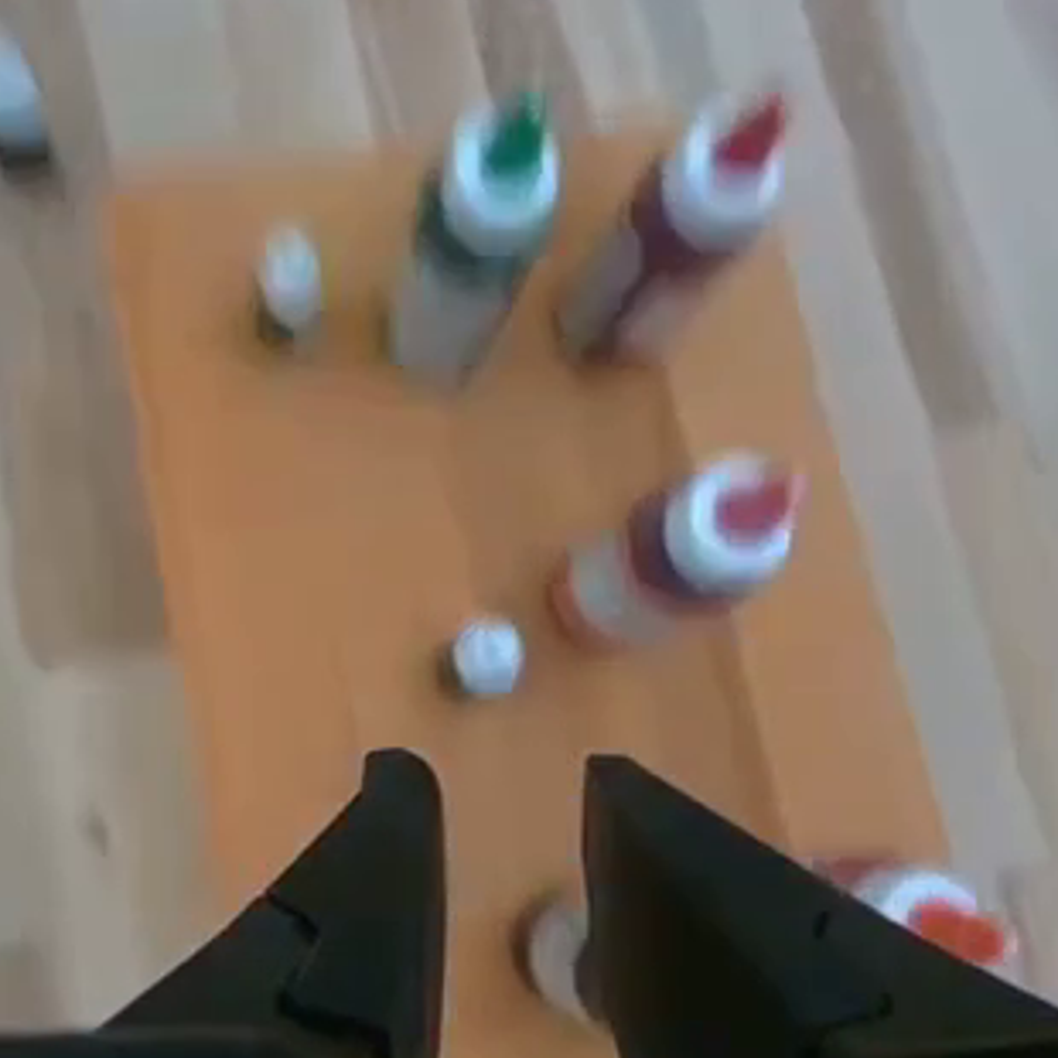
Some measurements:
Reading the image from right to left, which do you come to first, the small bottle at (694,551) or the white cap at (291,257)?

the small bottle

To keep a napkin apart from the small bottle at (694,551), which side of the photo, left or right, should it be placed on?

left

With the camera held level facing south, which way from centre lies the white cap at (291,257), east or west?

east

